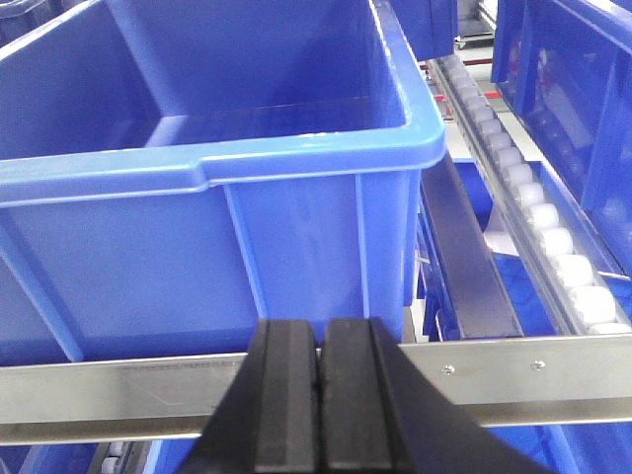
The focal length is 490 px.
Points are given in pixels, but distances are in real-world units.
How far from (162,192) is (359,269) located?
0.121 m

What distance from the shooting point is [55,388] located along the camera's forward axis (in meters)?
0.347

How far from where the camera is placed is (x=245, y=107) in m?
0.684

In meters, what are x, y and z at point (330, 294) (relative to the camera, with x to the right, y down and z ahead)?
(0.009, 0.046, 0.303)

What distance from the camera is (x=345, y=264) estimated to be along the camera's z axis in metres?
0.286

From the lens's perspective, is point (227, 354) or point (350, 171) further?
point (227, 354)

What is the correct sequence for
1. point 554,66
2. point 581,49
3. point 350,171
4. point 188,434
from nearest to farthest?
point 350,171 < point 188,434 < point 581,49 < point 554,66

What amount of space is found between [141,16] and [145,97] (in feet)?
0.339

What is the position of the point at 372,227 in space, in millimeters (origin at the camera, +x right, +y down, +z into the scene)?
(31, 4, 267)

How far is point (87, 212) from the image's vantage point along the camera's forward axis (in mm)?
260

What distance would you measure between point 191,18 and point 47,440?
49.7 cm

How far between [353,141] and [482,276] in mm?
180

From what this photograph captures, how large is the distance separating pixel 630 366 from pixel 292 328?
308 millimetres

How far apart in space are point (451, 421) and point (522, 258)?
16.14 inches

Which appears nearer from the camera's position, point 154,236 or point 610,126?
point 154,236

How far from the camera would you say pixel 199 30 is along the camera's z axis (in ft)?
2.081

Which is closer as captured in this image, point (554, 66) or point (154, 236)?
point (154, 236)

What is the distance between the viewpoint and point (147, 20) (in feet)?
2.072

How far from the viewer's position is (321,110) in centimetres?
65.6

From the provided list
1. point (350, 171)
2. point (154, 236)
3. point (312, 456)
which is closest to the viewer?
point (312, 456)

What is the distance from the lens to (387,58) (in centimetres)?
30.6

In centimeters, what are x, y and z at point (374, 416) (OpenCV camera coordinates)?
(1.0, 3.2, 8.1)

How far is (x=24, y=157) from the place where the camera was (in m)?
0.432
